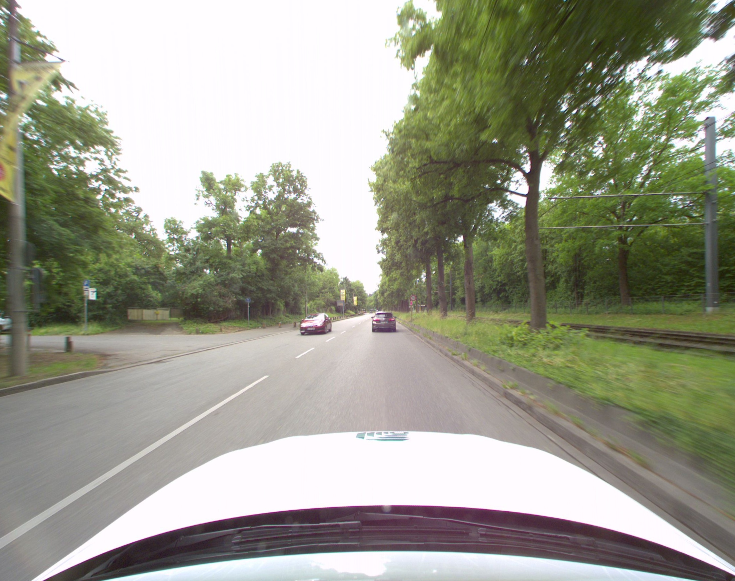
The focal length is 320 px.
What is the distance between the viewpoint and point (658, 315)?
65.1ft

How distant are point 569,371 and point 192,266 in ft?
97.8

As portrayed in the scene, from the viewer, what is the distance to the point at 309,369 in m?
8.55

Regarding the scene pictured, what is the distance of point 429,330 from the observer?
18.0 metres

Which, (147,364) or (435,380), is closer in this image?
(435,380)

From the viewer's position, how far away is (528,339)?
30.3 feet

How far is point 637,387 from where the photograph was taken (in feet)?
12.3

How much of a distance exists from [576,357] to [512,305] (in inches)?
1753

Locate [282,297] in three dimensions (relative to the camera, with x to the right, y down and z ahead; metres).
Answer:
(-10.17, 0.86, 39.41)

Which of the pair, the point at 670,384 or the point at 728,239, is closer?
the point at 670,384

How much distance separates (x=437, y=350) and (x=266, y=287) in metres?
24.5

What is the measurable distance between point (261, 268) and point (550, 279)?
30812 mm

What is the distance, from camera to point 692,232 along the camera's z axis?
75.1 ft

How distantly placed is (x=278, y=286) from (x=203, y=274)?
1089 centimetres

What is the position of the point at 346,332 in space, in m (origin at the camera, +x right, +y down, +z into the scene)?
(-1.46, 3.00, 23.05)

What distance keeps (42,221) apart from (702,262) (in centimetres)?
3131

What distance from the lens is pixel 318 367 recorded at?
8.82m

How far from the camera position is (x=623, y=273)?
24.2 metres

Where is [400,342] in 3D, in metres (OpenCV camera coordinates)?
(1.62, 2.50, 15.48)

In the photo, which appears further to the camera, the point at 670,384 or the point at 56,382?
the point at 56,382

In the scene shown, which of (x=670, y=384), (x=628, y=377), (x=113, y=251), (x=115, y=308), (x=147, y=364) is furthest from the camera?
(x=115, y=308)

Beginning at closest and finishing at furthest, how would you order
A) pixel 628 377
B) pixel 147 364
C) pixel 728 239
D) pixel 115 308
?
pixel 628 377 → pixel 147 364 → pixel 728 239 → pixel 115 308

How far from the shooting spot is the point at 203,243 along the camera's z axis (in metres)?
36.4
